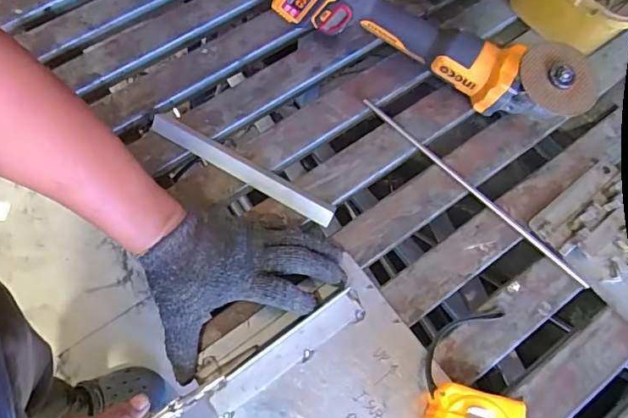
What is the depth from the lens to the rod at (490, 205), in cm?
54.7
